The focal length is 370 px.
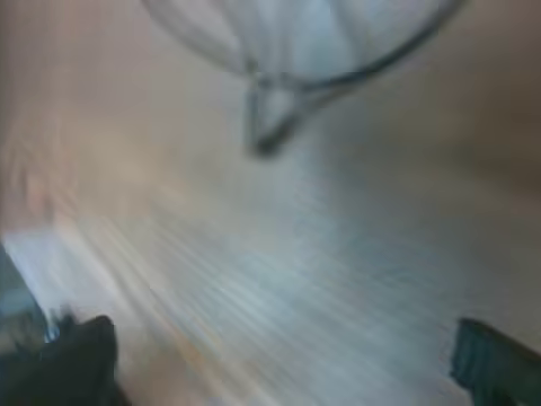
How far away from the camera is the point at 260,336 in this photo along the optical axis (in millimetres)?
206

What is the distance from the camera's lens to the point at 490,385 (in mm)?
78

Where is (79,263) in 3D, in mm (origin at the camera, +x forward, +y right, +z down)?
(402, -205, 65)

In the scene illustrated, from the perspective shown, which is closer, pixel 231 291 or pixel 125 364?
pixel 231 291

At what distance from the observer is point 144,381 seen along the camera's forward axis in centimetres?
31.1

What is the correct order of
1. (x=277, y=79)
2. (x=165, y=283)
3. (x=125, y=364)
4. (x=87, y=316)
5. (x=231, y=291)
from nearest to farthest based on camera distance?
(x=277, y=79), (x=231, y=291), (x=165, y=283), (x=125, y=364), (x=87, y=316)

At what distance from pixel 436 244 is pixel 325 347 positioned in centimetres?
7.6

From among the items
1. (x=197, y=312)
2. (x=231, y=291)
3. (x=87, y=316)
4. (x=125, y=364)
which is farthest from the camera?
(x=87, y=316)

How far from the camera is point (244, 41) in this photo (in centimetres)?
20.2

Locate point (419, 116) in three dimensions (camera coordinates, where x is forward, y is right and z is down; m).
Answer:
(0.136, 0.057, -0.033)

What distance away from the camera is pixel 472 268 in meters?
0.13

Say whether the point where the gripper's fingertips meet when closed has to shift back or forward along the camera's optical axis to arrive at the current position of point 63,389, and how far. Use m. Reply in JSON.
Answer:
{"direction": "back", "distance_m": 0.020}

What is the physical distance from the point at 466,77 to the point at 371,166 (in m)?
0.05

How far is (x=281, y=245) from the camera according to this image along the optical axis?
0.627ft

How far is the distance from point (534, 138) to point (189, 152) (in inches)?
7.52

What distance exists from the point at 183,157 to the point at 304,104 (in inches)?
4.24

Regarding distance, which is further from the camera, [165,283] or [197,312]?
[165,283]

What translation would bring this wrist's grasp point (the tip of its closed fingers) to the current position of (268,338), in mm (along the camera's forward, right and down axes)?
(107, -6, 40)

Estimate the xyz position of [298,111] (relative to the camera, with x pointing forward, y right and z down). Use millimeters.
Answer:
(178, 14, -45)

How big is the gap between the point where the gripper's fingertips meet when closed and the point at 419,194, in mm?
78

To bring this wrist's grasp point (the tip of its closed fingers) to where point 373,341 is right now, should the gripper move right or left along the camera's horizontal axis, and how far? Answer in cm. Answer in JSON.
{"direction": "right", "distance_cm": 4.0}

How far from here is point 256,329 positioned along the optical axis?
0.21 meters

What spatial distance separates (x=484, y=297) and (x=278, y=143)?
0.11 meters

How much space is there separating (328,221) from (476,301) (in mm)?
69

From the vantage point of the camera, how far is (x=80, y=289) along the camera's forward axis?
1.328ft

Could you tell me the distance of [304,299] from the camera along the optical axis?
7.16 inches

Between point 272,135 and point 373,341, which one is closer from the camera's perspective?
point 373,341
